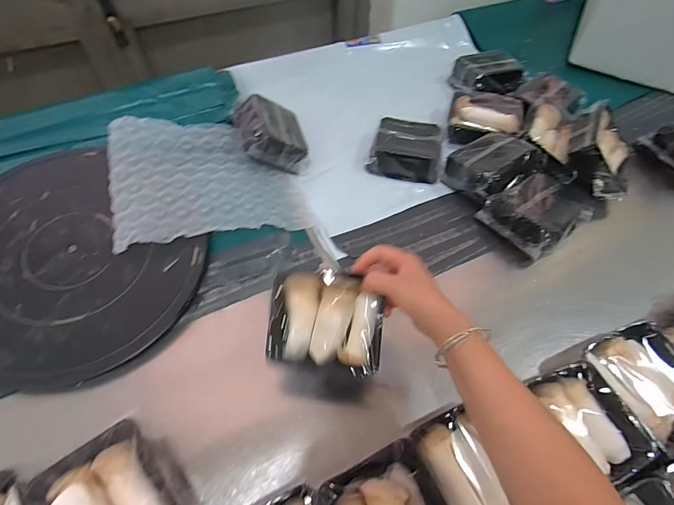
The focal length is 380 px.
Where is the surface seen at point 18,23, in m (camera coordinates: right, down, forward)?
(-0.675, -0.485, 0.811)

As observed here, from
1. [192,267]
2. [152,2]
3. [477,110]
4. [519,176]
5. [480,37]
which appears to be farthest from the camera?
[480,37]

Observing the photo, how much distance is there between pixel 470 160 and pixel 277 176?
1.132 ft

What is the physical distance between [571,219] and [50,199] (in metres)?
0.85

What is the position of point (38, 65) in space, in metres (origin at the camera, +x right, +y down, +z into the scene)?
(-0.691, -0.433, 0.885)

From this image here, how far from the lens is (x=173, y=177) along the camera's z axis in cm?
64.0

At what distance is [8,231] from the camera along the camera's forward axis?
22.84 inches

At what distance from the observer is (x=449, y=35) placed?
1001mm

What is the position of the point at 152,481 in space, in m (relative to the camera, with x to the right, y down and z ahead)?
(-0.205, 0.254, 0.423)

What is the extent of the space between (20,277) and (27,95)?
0.62 metres

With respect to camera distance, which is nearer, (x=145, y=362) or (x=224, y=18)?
(x=145, y=362)

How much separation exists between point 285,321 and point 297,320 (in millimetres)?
16

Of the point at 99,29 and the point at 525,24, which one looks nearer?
the point at 99,29

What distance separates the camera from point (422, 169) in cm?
70.8

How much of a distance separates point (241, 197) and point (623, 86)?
93.8cm

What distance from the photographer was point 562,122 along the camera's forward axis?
2.524 ft

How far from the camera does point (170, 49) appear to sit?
3.261ft

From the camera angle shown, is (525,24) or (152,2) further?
(525,24)

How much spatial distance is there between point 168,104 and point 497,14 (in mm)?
878

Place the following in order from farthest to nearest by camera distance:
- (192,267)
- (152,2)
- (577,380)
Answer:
1. (152,2)
2. (192,267)
3. (577,380)

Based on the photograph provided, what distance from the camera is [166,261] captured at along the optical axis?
0.58 m

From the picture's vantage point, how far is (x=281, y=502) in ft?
1.32

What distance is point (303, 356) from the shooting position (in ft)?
1.59
